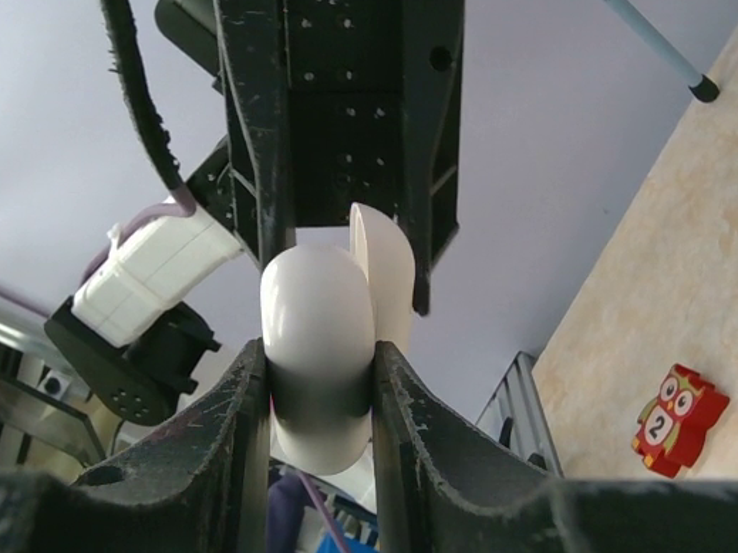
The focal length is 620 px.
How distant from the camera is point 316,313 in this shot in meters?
0.123

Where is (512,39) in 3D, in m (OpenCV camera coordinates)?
(0.159, -0.264, 0.685)

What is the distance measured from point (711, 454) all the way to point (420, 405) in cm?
38.1

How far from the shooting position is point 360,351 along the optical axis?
5.00 inches

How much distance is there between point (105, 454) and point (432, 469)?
962 millimetres

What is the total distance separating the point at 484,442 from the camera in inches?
3.45

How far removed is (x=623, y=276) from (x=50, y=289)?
2.495 feet

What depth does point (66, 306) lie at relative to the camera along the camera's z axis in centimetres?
44.8

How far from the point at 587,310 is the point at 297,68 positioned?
550 millimetres

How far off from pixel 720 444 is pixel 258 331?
569 millimetres

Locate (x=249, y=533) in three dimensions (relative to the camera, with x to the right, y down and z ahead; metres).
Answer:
(-0.018, 0.038, 0.090)

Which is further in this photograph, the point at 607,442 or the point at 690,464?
the point at 607,442

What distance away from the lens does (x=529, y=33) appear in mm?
682

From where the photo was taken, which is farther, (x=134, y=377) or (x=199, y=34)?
(x=134, y=377)

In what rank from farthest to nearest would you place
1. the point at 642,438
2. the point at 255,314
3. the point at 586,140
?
1. the point at 255,314
2. the point at 586,140
3. the point at 642,438

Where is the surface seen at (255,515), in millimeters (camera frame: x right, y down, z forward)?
(-18, 37, 96)

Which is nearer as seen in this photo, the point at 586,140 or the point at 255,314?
the point at 586,140

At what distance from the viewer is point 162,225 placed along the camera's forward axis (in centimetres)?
37.5

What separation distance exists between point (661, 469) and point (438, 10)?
0.365 m

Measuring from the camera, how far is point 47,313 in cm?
89.0

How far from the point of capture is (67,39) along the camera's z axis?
74.1 cm

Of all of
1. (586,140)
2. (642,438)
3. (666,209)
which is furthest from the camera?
(586,140)

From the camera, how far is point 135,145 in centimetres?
78.1
